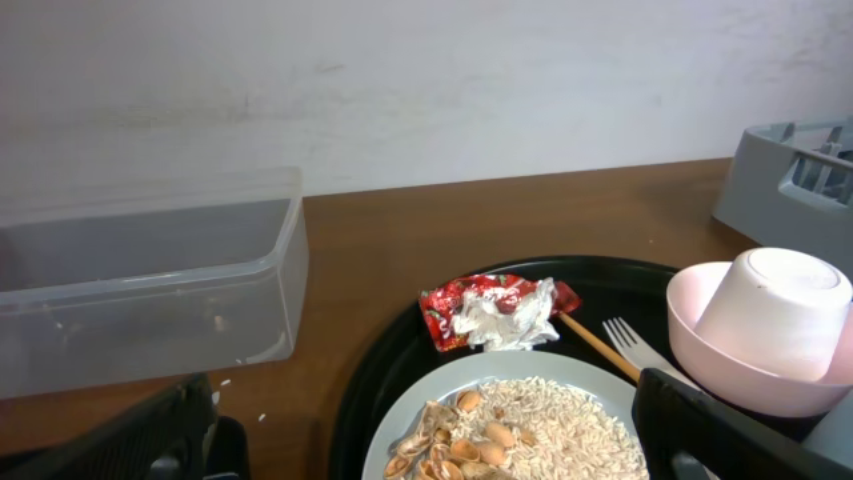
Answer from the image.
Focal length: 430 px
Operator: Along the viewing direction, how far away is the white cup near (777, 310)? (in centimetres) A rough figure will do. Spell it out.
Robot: twenty-six centimetres
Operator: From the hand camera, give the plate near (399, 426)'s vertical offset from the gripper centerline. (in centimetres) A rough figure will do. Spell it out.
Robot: down by sixteen centimetres
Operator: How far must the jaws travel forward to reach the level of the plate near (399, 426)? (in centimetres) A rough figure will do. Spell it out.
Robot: thirteen centimetres
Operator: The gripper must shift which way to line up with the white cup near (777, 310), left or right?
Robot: right
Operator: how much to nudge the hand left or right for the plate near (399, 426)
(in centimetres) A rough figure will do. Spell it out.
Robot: left by two centimetres
